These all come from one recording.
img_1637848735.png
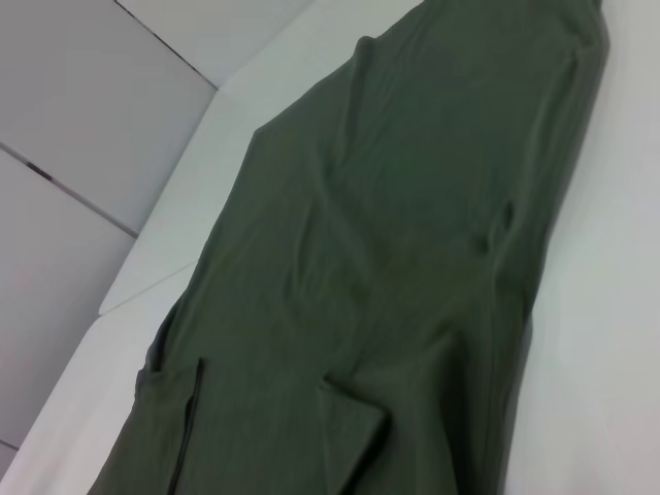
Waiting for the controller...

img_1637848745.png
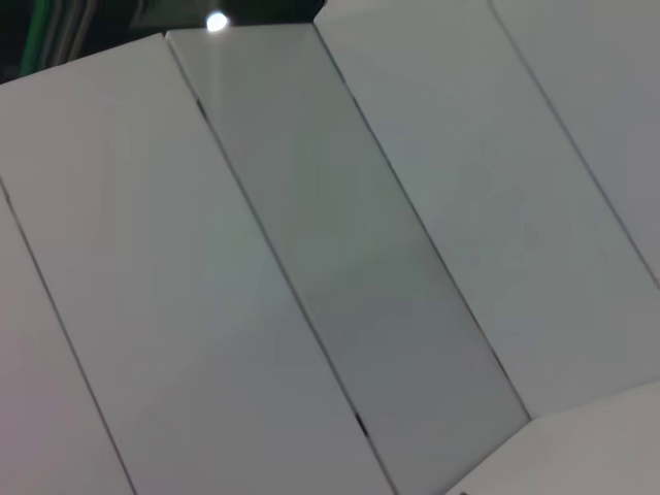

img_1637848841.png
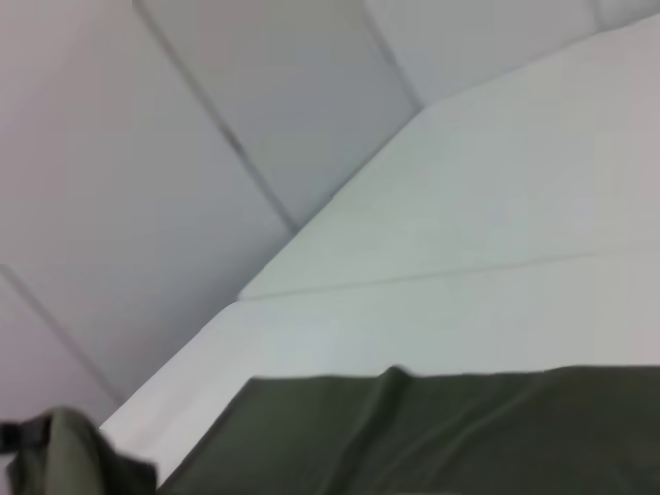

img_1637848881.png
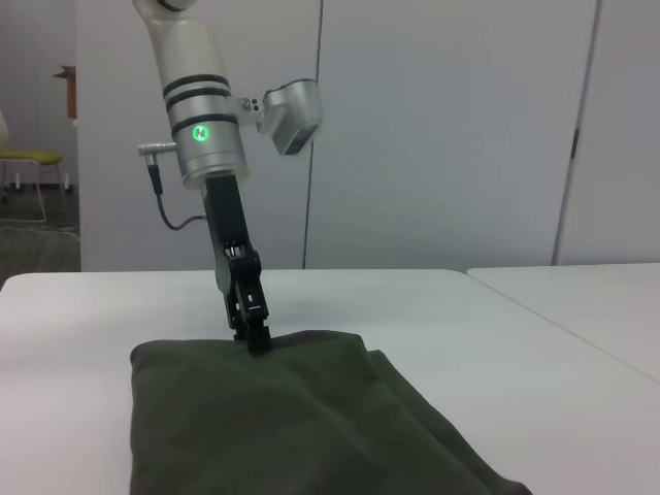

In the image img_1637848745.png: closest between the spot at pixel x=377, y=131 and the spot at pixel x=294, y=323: spot at pixel x=294, y=323
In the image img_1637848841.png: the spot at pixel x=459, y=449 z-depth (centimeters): 40
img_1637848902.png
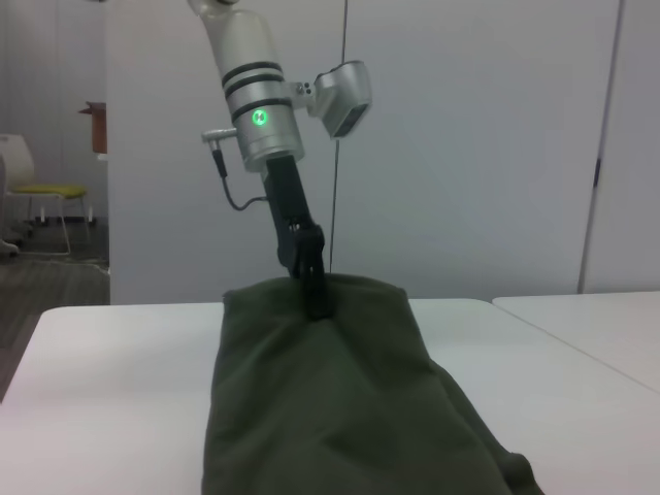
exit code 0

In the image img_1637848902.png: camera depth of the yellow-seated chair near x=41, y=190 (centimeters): 384
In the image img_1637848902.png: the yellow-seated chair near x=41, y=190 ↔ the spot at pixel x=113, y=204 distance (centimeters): 315
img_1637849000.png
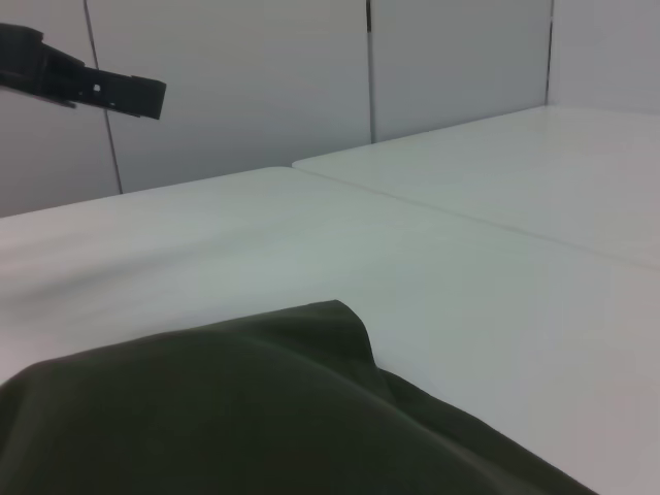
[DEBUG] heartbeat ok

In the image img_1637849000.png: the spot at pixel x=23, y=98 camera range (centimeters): 88
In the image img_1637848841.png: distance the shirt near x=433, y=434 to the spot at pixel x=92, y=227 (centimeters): 77
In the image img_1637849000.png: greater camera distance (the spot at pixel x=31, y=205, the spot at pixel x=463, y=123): spot at pixel x=463, y=123
